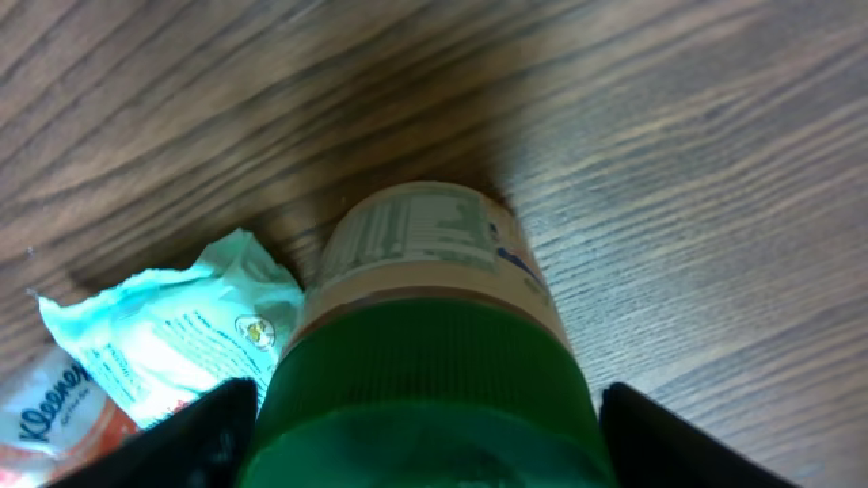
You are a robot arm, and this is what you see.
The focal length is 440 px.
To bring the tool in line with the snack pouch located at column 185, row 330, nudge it left.
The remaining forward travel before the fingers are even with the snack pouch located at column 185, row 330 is 1.2 inches.
